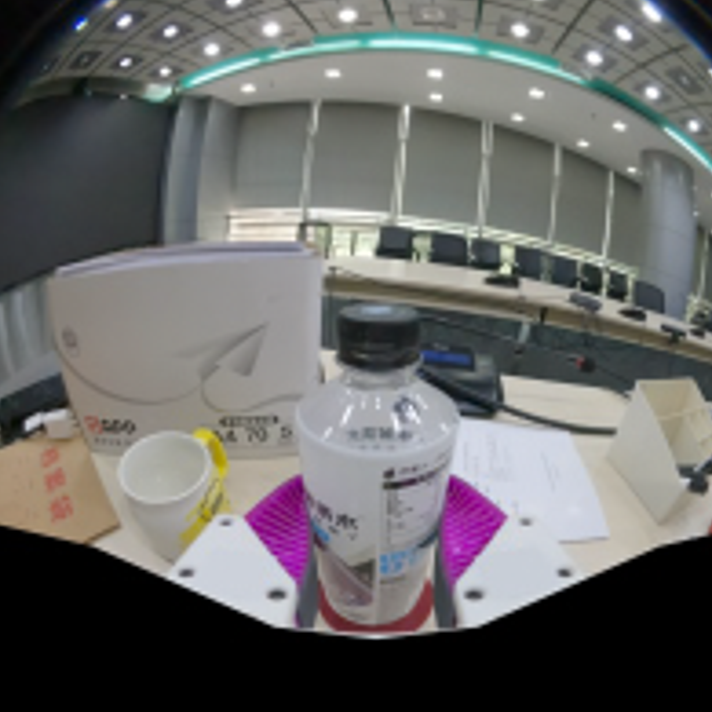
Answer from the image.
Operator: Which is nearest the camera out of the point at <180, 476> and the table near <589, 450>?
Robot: Closer: the point at <180, 476>
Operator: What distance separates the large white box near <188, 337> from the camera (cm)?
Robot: About 25.7cm.
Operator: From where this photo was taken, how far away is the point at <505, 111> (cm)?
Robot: Its depth is about 313.4cm.
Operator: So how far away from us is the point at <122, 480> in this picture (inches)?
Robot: About 6.8in.
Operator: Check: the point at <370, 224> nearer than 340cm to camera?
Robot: No.
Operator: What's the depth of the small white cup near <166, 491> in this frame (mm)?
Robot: It's about 222mm away.
